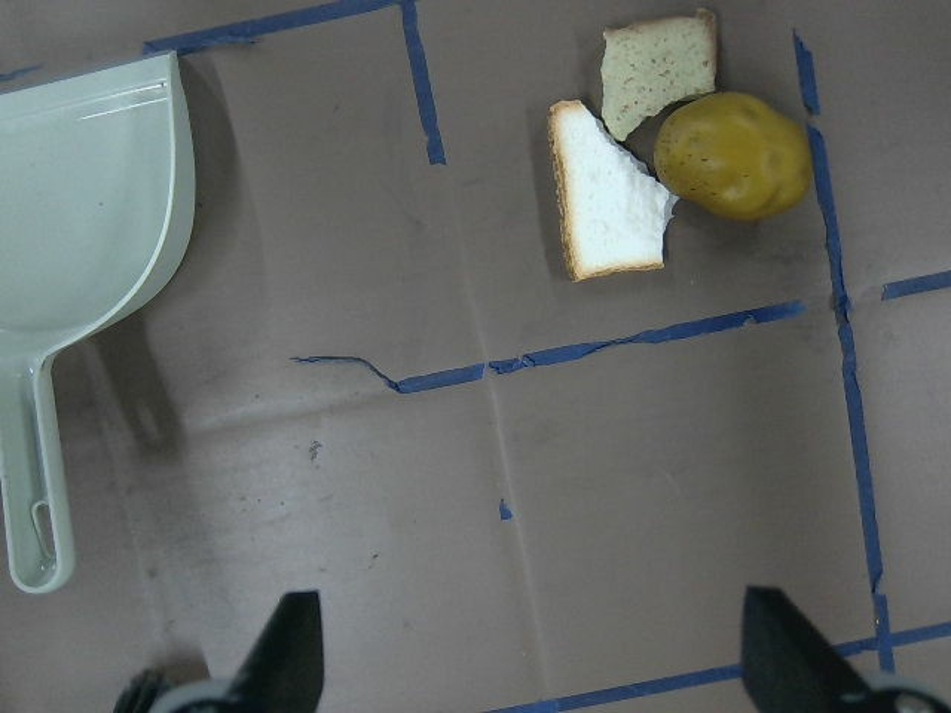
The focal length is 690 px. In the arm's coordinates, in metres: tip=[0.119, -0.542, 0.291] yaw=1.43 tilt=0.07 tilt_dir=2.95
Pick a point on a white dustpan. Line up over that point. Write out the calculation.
White dustpan: pixel (97, 162)
Spot straight below the gripper: (497, 424)
Gap right in the picture ≈ -0.250 m
Gap up in the picture ≈ 0.173 m
Picture right, in the arm's axes = (cos(yaw), sin(yaw)) = (cos(1.43), sin(1.43)) = (0.140, 0.990)
Picture up, in the arm's axes = (-sin(yaw), cos(yaw)) = (-0.990, 0.140)
Move = gap right × picture right + gap up × picture up = -0.250 × (0.140, 0.990) + 0.173 × (-0.990, 0.140) = (-0.206, -0.223) m
Target = tip + move = (0.119, -0.542) + (-0.206, -0.223) = (-0.087, -0.765) m
Length of the move = √((-0.206)² + (-0.223)²) = 0.304 m
Already lined up (within 0.02 m)? 0.304 ≥ 0.02, so no
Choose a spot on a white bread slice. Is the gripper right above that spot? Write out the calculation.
White bread slice: pixel (615, 208)
Spot straight below the gripper: (497, 424)
Gap right in the picture ≈ 0.075 m
Gap up in the picture ≈ 0.135 m
Picture right, in the arm's axes = (cos(yaw), sin(yaw)) = (cos(1.43), sin(1.43)) = (0.140, 0.990)
Picture up, in the arm's axes = (-sin(yaw), cos(yaw)) = (-0.990, 0.140)
Move = gap right × picture right + gap up × picture up = 0.075 × (0.140, 0.990) + 0.135 × (-0.990, 0.140) = (-0.123, 0.093) m
Target = tip + move = (0.119, -0.542) + (-0.123, 0.093) = (-0.004, -0.449) m
Length of the move = √((-0.123)² + 0.093²) = 0.154 m
Lined up (within 0.02 m)? 0.154 ≥ 0.02, so no
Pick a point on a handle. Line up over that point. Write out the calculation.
Handle: pixel (40, 553)
Spot straight below the gripper: (497, 424)
Gap right in the picture ≈ -0.255 m
Gap up in the picture ≈ -0.055 m
Picture right, in the arm's axes = (cos(yaw), sin(yaw)) = (cos(1.43), sin(1.43)) = (0.140, 0.990)
Picture up, in the arm's axes = (-sin(yaw), cos(yaw)) = (-0.990, 0.140)
Move = gap right × picture right + gap up × picture up = -0.255 × (0.140, 0.990) + (-0.055) × (-0.990, 0.140) = (0.019, -0.260) m
Target = tip + move = (0.119, -0.542) + (0.019, -0.260) = (0.138, -0.802) m
Length of the move = √(0.019² + (-0.260)²) = 0.261 m
Already lined up (within 0.02 m)? 0.261 ≥ 0.02, so no
